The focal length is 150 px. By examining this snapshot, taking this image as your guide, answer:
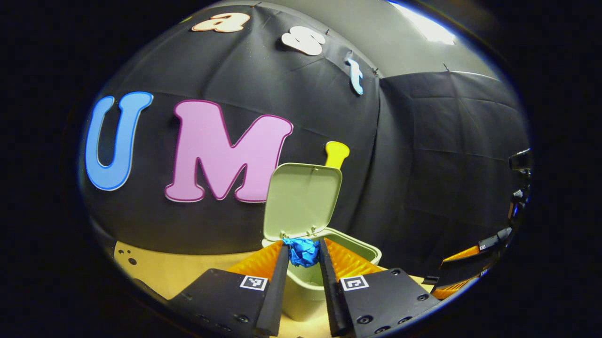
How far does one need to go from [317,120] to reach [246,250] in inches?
24.33

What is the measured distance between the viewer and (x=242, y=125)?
364mm

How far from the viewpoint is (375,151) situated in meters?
0.860

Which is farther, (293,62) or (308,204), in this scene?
(293,62)

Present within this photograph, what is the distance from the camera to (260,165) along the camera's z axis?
426 mm

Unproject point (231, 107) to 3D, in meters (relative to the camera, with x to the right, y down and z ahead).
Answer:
(-0.187, -0.198, 0.329)

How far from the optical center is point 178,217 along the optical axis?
0.990ft

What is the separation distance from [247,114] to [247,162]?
15.2cm

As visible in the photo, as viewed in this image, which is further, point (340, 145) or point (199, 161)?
point (340, 145)

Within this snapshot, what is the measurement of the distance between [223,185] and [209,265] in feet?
1.241

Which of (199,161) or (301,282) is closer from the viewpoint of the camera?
(301,282)

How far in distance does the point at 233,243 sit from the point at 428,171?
974 millimetres

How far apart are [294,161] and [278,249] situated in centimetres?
39.8

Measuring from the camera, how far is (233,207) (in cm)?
40.5

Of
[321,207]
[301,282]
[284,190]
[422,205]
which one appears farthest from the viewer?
[422,205]

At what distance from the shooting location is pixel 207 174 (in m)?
0.335

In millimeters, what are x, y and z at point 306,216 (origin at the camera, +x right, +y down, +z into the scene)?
(10, 111, 333)

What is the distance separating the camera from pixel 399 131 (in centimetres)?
75.9

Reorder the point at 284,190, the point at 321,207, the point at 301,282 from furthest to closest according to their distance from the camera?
the point at 321,207 → the point at 284,190 → the point at 301,282

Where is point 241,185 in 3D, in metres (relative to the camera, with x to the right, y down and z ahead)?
(-0.172, 0.036, 0.406)

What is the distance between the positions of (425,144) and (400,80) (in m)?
0.635

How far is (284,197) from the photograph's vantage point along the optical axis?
0.939 feet

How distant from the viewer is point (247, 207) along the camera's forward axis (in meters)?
0.436
